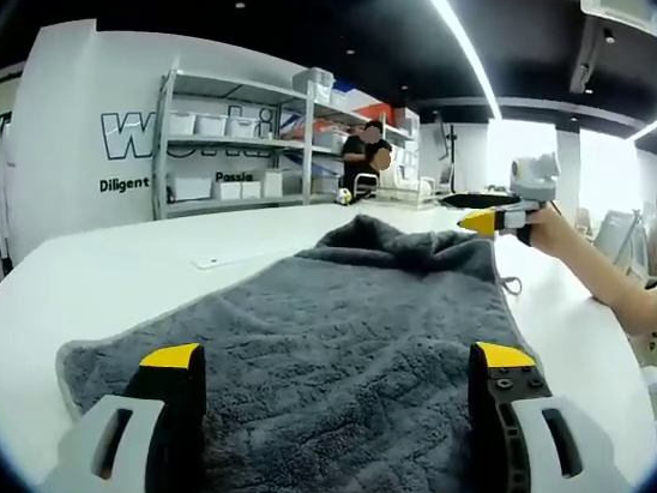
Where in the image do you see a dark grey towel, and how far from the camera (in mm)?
(331,332), 210 mm

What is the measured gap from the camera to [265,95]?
7.693 ft

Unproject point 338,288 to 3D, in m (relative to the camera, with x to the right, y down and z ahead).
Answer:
(0.012, 0.050, 0.301)

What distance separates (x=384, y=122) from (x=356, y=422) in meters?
4.14

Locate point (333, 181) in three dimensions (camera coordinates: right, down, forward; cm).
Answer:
(7.3, -90.6, 348.2)

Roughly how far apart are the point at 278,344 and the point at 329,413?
79 mm

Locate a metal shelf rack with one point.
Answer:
(235, 142)

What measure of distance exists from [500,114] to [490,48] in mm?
2103

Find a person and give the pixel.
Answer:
[366,155]

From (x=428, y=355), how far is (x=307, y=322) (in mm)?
111

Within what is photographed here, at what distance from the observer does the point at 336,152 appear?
300.5 centimetres

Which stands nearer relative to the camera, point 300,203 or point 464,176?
point 300,203

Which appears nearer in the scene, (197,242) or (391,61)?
(197,242)

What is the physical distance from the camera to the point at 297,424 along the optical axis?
0.11 m

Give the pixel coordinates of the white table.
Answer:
(103,274)

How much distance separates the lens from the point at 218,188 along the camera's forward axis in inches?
88.88

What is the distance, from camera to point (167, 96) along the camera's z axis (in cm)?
142.1

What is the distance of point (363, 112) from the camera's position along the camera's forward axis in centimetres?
430.6

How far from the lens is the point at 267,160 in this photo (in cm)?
297.4

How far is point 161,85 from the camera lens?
1770 mm

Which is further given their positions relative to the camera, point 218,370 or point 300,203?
point 300,203
